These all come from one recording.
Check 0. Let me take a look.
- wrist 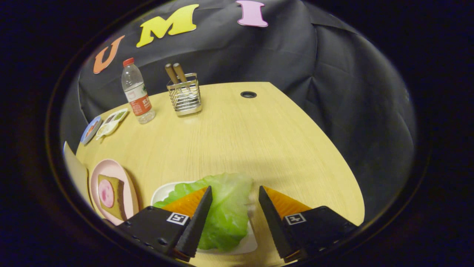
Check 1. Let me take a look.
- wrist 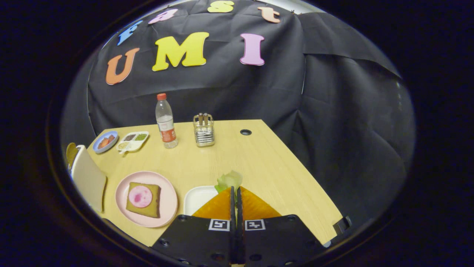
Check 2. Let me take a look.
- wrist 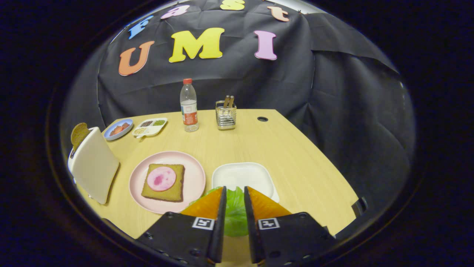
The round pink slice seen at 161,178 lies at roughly 0.224 meters from the camera.
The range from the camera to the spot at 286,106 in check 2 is 0.858 meters.
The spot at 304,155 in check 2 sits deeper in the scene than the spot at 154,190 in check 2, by 0.176 meters.
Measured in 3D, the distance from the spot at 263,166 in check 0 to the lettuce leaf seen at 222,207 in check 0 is 0.107 meters.
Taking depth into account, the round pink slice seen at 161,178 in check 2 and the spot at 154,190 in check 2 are 0.045 meters apart.
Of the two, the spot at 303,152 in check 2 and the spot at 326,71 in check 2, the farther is the spot at 326,71 in check 2.
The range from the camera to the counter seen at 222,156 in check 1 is 0.412 meters.
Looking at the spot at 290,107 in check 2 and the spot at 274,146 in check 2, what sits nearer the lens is the spot at 274,146 in check 2.
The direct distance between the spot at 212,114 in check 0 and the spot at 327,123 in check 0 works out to 0.649 meters.
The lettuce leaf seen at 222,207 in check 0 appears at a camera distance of 0.119 meters.
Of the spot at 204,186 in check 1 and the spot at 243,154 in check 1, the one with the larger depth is the spot at 243,154 in check 1.
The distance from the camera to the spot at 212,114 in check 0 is 0.303 meters.
